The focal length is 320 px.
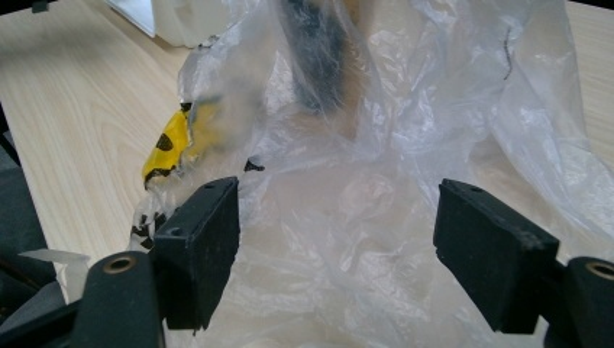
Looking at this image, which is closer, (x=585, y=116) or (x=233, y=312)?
(x=233, y=312)

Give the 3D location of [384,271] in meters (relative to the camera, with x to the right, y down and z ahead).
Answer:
(0.043, 0.054, 0.173)

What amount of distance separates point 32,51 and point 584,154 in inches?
23.19

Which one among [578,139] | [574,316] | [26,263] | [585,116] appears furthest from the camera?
[26,263]

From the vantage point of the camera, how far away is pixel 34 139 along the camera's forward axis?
279 millimetres

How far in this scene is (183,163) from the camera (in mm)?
168

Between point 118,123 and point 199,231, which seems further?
point 118,123

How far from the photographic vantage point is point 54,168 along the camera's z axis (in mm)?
251

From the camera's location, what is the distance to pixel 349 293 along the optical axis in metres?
0.17

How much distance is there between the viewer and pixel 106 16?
463mm

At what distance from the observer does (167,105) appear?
0.30 metres

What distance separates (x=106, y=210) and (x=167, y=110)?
4.46 inches

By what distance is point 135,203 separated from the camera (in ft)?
0.72

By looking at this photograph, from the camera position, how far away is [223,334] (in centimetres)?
15.6

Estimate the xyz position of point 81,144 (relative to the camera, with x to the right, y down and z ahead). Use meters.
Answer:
(-0.194, -0.026, 0.270)

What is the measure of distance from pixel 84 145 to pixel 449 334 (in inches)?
11.86
